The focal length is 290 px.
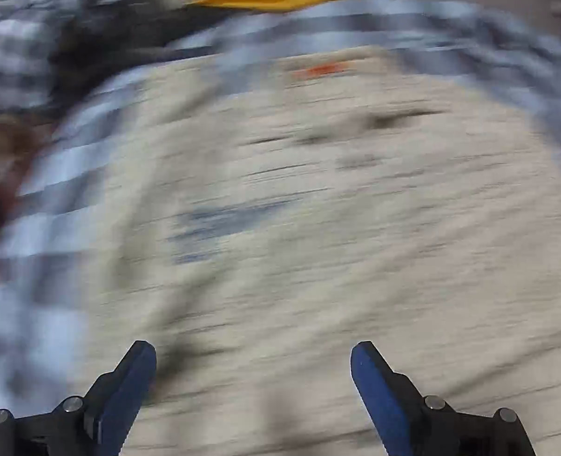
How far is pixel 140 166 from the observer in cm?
36.1

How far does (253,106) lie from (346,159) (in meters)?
0.17

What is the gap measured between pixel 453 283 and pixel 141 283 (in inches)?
11.90

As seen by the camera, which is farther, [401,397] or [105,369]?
[105,369]

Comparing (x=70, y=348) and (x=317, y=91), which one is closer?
(x=70, y=348)

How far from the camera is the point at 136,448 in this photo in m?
0.18

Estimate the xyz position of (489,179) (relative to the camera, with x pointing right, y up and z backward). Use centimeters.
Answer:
(24.2, 6.6, -26.5)

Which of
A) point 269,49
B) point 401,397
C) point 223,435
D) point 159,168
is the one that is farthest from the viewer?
point 269,49

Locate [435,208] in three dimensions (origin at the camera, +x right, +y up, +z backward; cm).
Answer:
(15.5, 2.4, -25.6)

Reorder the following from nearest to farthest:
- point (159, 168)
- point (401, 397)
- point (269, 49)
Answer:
point (401, 397), point (159, 168), point (269, 49)

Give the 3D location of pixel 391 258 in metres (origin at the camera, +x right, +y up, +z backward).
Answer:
(0.096, -0.024, -0.235)

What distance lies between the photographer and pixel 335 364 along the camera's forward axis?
0.20 meters

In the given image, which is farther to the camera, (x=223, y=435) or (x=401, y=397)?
(x=223, y=435)

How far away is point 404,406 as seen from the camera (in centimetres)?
7.2

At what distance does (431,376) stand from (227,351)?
0.563 feet

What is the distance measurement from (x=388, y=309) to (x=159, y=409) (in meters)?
0.22

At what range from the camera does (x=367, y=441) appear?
0.17m

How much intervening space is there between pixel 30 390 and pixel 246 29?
764mm

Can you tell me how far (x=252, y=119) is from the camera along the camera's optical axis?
375 mm

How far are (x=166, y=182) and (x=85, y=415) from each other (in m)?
0.31

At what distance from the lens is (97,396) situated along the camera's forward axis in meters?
0.07

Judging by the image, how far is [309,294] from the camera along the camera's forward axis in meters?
0.23

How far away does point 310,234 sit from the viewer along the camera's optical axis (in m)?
0.26
